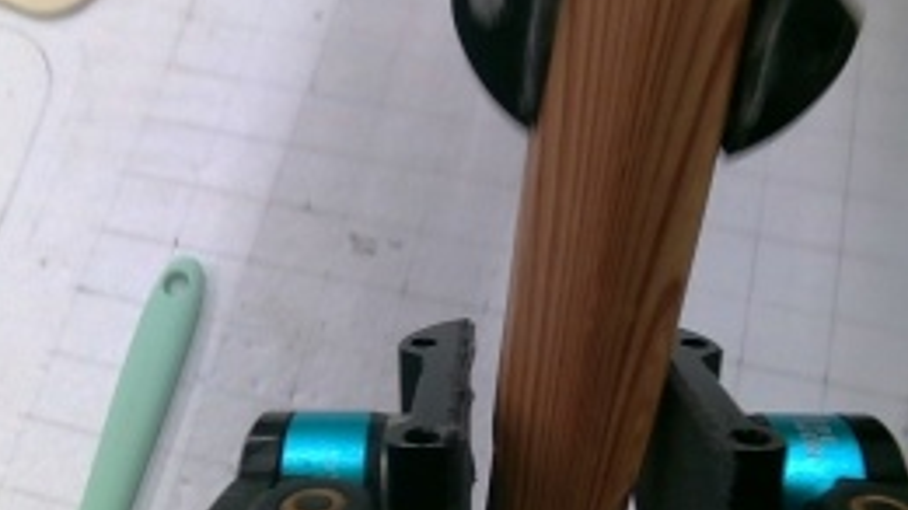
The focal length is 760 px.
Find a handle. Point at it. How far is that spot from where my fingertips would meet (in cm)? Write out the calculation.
Where the fingertips would meet: pixel (548, 390), depth ≈ 11.2 cm
Handle: pixel (651, 26), depth ≈ 6.8 cm
Forward = object depth - fingertip depth = 6.8 - 11.2 = -4.4 cm
Right of the fingertips ≈ 0.5 cm
Down from the fingertips ≈ -3.5 cm
Total distance = √(forward² + right² + down²) = √((-4.4)² + 0.5² + (-3.5)²) = 5.6 cm
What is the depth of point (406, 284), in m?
0.217
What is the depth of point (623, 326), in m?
0.070
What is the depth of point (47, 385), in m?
0.212
